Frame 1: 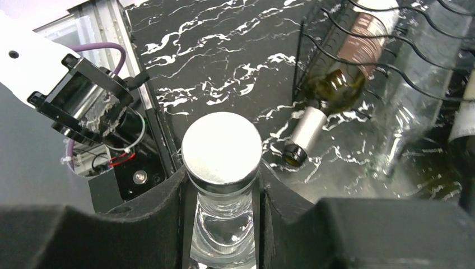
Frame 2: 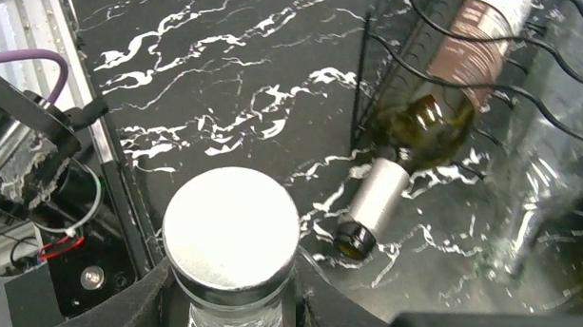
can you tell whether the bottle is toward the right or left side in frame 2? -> right
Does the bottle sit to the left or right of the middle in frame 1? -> right
